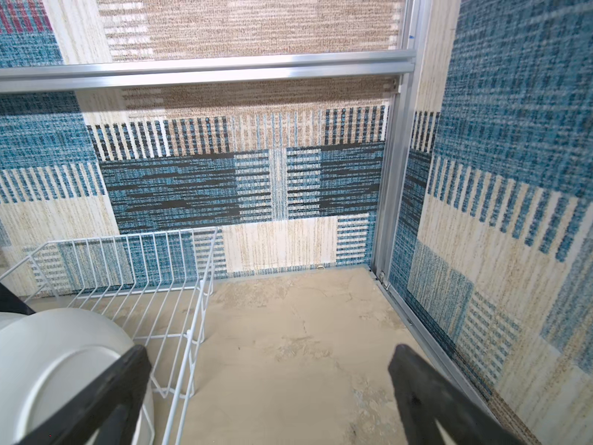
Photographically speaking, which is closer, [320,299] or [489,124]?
[489,124]

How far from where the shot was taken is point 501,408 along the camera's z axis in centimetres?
35.5

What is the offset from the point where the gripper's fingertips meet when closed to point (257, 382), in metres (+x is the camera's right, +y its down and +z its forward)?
(-0.044, 0.156, 0.247)

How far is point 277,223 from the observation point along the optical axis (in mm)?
545

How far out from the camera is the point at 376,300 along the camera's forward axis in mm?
489

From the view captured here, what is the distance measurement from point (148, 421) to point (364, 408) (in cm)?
25.4

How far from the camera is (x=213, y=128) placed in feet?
1.468

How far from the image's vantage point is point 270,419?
303mm

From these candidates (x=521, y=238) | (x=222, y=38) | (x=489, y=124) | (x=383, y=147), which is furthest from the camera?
(x=383, y=147)

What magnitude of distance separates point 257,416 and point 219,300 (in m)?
0.213

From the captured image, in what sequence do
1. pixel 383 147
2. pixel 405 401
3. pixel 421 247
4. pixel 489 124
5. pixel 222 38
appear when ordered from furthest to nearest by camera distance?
pixel 383 147 → pixel 421 247 → pixel 222 38 → pixel 489 124 → pixel 405 401

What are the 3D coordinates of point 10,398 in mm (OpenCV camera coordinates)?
(-204, 118, 158)

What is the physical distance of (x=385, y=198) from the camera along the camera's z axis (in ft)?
1.759

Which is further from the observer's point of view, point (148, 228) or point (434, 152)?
point (148, 228)

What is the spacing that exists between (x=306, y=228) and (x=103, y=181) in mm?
418

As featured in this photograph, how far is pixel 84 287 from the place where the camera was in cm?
50.3

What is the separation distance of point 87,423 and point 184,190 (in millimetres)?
466

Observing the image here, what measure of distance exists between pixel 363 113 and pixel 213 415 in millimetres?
509

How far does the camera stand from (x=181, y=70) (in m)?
0.355

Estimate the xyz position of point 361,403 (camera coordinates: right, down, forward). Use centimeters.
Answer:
(8.0, 21.3, 32.7)

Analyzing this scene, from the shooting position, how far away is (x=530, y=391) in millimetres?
319

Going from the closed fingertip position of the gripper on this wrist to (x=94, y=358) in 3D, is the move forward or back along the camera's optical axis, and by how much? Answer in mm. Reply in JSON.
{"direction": "forward", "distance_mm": 127}

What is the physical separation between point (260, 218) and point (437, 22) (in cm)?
41.9

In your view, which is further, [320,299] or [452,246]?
[320,299]

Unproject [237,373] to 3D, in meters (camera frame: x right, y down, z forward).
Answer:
(-0.086, 0.201, 0.351)

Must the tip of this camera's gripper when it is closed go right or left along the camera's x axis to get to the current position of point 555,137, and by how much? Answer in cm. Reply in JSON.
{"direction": "right", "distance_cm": 25.9}

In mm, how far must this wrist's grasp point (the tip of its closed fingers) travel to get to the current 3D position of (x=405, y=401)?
49
